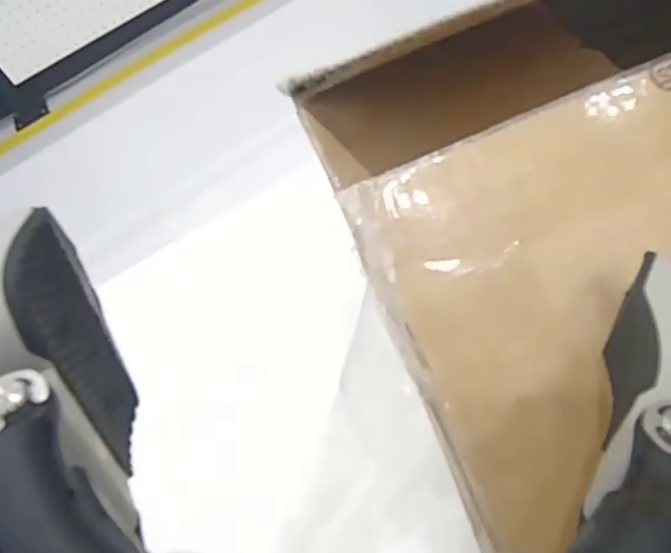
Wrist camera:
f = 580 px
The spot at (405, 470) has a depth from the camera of 0.32 m.
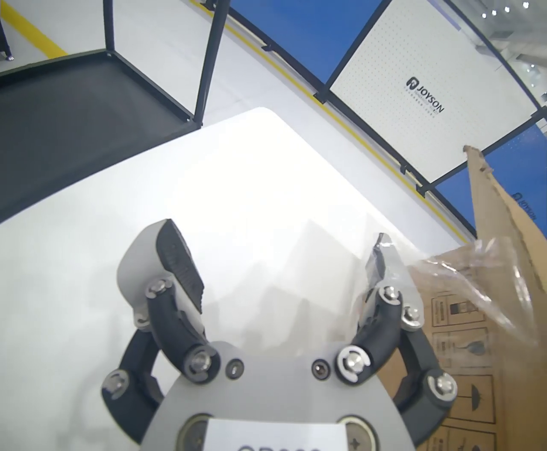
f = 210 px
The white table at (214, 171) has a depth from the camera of 0.29 m.
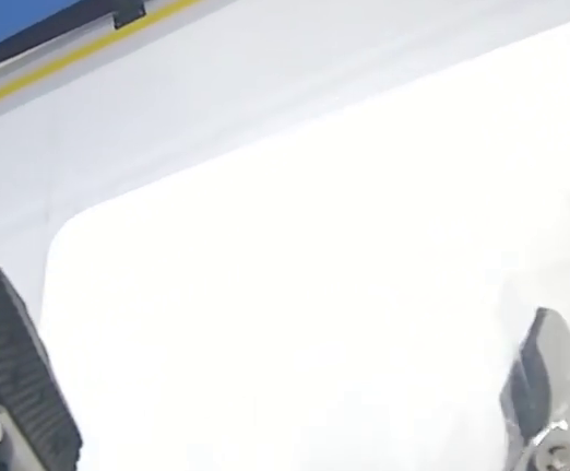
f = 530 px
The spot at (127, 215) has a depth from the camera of 0.37 m.
